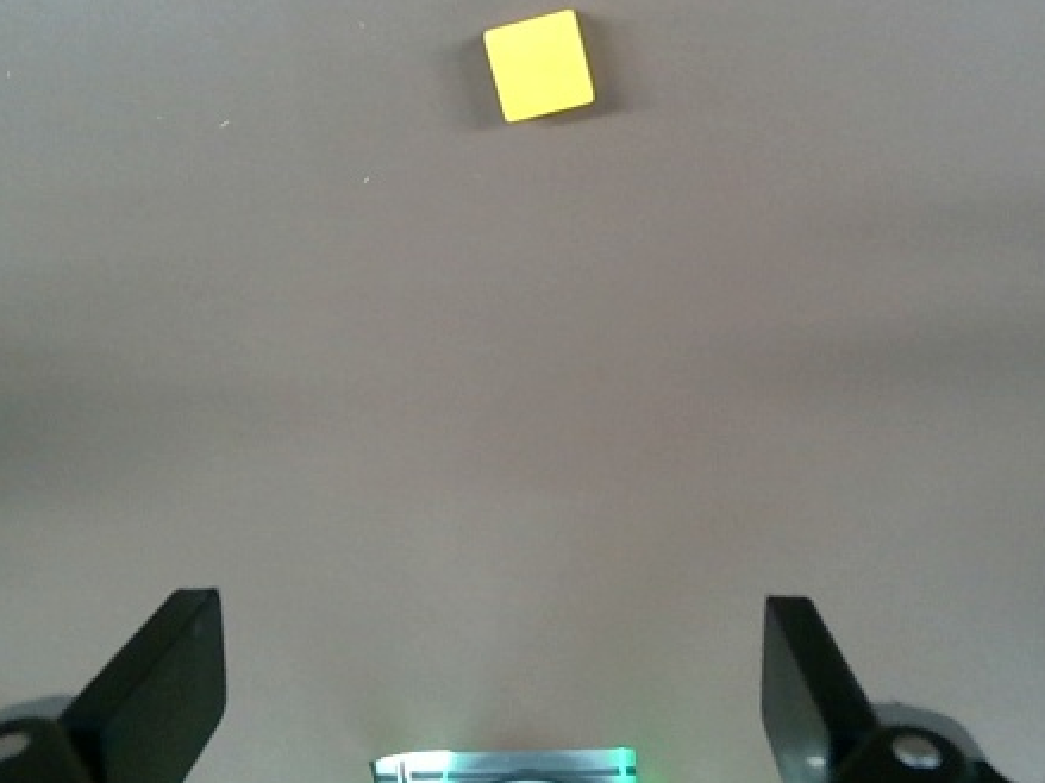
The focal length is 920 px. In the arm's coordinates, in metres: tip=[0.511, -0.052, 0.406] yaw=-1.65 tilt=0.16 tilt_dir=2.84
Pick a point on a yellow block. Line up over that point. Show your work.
Yellow block: pixel (539, 60)
Where the gripper would land: (560, 203)
Gap right in the image ≈ -0.009 m
Gap up in the image ≈ 0.087 m
Image right, in the arm's axes = (cos(yaw), sin(yaw)) = (cos(-1.65), sin(-1.65)) = (-0.079, -0.997)
Image up, in the arm's axes = (-sin(yaw), cos(yaw)) = (0.997, -0.079)
Move = gap right * image right + gap up * image up = -0.009 * (-0.079, -0.997) + 0.087 * (0.997, -0.079) = (0.087, 0.002) m
Goal = tip + move = (0.511, -0.052) + (0.087, 0.002) = (0.598, -0.050) m
Distance to move = sqrt(0.087^2 + 0.002^2) = 0.087 m
Lined up to begin with (within 0.02 m)? 0.087 >= 0.02, so no
